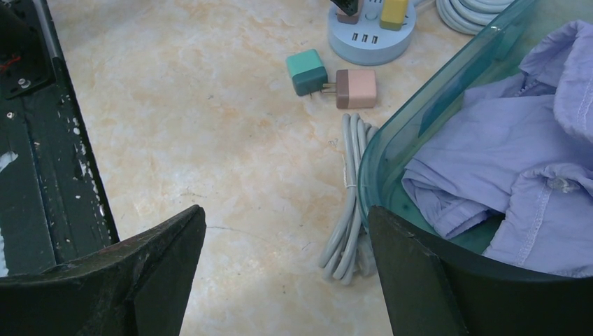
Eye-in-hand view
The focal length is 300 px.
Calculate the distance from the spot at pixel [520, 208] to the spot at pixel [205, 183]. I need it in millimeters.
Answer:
Roughly 307 mm.
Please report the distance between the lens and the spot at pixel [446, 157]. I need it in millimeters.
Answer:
It's 289 mm away.
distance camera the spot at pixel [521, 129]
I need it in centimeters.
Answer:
26.5 cm from the camera.
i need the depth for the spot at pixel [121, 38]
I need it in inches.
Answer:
The camera is 17.7 in from the spot at pixel [121, 38].
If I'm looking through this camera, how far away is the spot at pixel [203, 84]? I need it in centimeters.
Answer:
The spot at pixel [203, 84] sits about 40.3 cm away.
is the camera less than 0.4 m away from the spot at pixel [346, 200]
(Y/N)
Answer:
Y.
